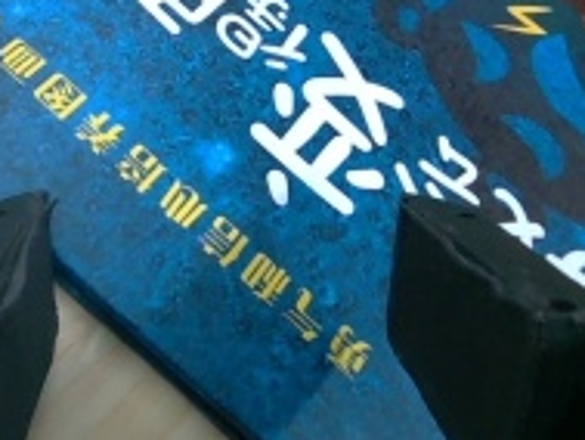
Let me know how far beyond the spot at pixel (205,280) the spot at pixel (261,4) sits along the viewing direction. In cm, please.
Seen from the camera, the spot at pixel (261,4) lies further off than the spot at pixel (205,280) by about 4.0 cm.
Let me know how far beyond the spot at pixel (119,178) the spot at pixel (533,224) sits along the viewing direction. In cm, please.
Seen from the camera, the spot at pixel (533,224) lies further off than the spot at pixel (119,178) by about 4.7 cm.
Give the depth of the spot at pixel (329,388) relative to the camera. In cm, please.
The estimated depth of the spot at pixel (329,388) from the camera is 10.5 cm.
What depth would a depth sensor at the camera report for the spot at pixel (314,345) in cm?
The depth of the spot at pixel (314,345) is 10.6 cm.
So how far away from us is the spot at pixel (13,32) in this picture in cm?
Measured from the camera, the spot at pixel (13,32) is 10.6 cm away.
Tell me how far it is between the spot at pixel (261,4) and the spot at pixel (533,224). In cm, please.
Straight-line distance, the spot at pixel (261,4) to the spot at pixel (533,224): 7.3 cm.
